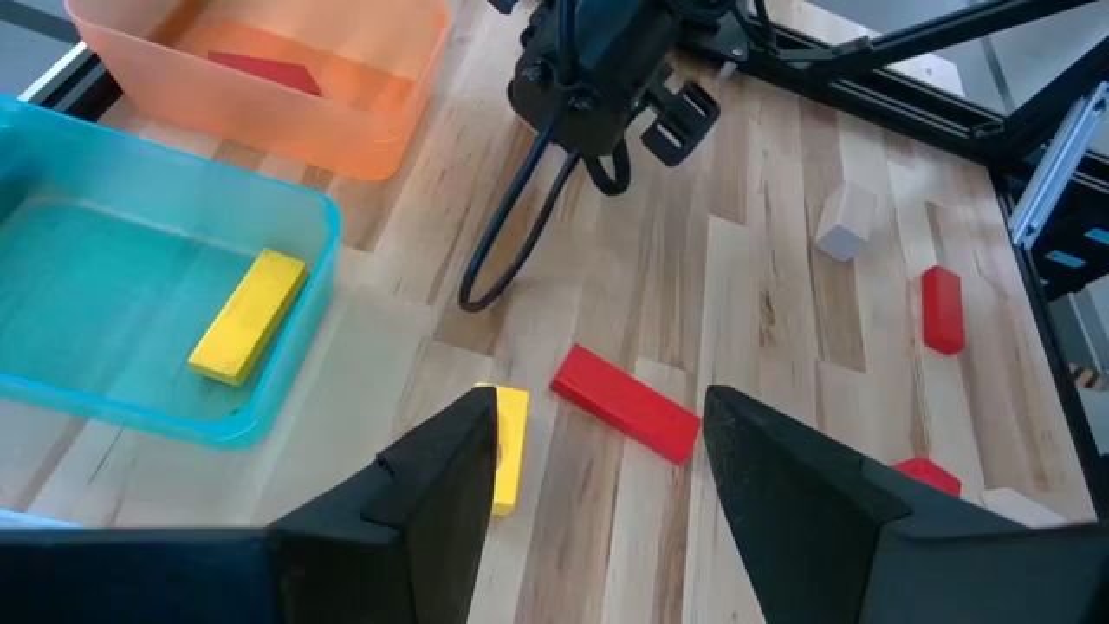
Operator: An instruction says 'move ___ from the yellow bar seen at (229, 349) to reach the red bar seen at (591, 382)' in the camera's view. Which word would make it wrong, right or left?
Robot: left
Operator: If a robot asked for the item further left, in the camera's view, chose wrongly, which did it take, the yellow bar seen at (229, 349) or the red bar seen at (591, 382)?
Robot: the red bar
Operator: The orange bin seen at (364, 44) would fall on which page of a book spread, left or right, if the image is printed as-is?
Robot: left
